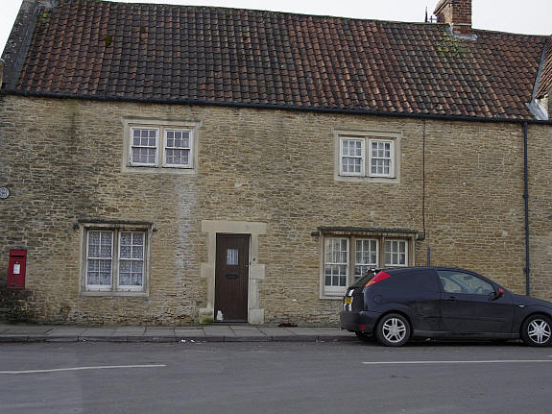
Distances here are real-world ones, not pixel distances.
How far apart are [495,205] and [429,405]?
455 inches

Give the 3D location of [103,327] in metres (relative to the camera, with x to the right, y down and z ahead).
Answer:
(-4.12, 2.86, 15.58)

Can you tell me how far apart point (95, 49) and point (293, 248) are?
24.9ft

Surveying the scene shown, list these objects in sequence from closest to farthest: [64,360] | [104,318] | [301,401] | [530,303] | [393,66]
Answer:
[301,401] < [64,360] < [530,303] < [104,318] < [393,66]

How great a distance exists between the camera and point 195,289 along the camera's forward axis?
53.4ft

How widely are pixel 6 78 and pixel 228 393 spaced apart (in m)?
11.6

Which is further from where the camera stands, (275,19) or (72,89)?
(275,19)

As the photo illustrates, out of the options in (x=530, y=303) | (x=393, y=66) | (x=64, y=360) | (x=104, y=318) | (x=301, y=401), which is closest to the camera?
(x=301, y=401)

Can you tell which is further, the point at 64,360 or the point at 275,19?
the point at 275,19

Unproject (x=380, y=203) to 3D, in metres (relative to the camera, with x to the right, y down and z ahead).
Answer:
(2.74, -0.10, 17.27)

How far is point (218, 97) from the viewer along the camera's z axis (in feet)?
55.6

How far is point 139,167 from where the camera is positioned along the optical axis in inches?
645

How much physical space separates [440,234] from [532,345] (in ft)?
15.3

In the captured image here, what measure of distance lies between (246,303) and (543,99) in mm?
9962

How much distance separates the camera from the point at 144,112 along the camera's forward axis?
54.4 ft

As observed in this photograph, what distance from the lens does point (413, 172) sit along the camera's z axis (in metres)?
17.5

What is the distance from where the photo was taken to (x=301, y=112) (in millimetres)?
17171

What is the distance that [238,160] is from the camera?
16.8 metres

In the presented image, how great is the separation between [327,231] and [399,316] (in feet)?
14.5

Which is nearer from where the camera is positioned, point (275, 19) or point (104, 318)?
point (104, 318)

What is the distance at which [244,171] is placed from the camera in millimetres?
16769

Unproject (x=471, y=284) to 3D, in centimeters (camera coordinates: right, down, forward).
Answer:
(394, 157, 1330)

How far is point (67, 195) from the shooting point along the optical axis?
16.0 meters
